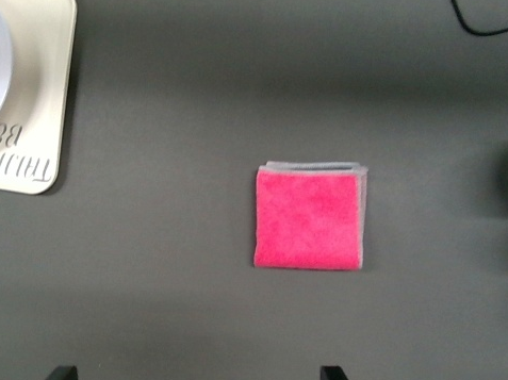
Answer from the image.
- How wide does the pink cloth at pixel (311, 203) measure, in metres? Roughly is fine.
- ~0.12m.
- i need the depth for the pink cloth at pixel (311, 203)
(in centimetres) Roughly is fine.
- ~46cm.
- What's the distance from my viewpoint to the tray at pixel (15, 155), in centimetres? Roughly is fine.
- ~54cm.
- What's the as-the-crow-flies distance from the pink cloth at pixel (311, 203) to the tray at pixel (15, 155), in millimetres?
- ~384mm.
